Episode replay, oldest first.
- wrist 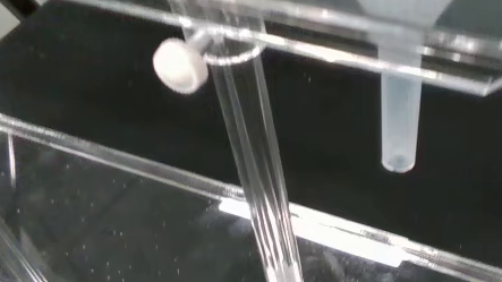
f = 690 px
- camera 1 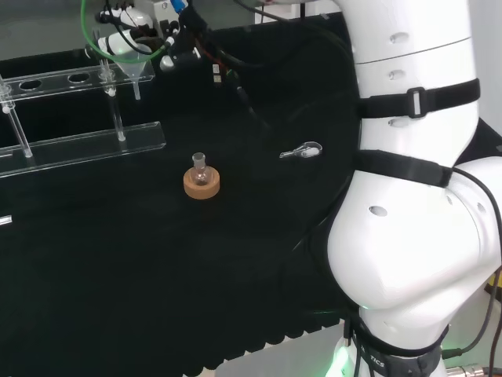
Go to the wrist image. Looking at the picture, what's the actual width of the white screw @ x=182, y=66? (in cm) 1.3cm
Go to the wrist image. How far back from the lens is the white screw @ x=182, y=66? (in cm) 18.1cm
